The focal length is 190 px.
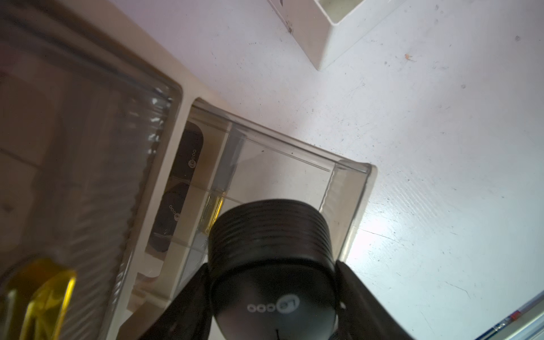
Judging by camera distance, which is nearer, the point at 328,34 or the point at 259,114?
the point at 328,34

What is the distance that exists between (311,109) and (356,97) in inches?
2.38

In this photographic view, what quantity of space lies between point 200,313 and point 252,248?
34mm

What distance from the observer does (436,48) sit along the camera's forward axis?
243 millimetres

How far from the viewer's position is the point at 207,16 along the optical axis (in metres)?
0.263

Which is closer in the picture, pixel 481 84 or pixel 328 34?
pixel 328 34

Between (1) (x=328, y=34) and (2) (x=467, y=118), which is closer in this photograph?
(1) (x=328, y=34)

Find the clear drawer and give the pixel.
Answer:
(349, 206)

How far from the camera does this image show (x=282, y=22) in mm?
254

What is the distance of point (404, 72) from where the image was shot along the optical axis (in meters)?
0.247

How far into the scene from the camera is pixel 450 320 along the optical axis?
0.254 metres

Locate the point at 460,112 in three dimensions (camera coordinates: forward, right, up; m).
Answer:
(0.244, 0.242, 0.066)

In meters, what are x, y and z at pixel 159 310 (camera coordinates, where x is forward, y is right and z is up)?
(0.180, -0.108, -0.127)

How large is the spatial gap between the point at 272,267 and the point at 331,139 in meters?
0.210

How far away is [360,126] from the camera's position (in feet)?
0.831

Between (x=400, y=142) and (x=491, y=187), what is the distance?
127mm

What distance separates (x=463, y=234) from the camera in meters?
0.248

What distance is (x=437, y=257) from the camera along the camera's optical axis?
252 millimetres
